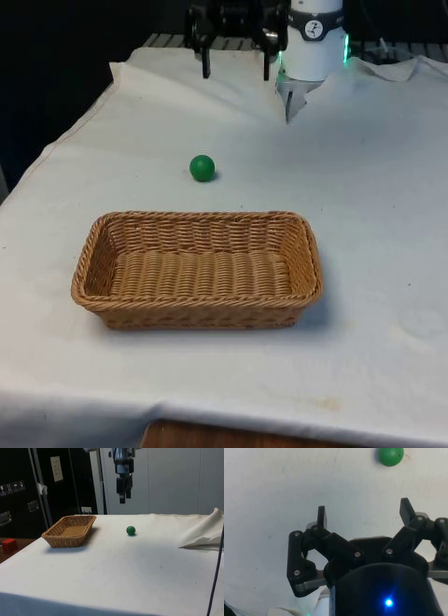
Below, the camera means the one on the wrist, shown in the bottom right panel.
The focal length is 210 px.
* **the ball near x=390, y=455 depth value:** 35 centimeters.
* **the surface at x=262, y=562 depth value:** 57 centimeters.
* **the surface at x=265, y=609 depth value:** 72 centimeters.
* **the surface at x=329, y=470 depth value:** 41 centimeters.
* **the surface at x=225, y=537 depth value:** 52 centimeters.
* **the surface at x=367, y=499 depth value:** 45 centimeters.
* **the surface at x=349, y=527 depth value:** 49 centimeters.
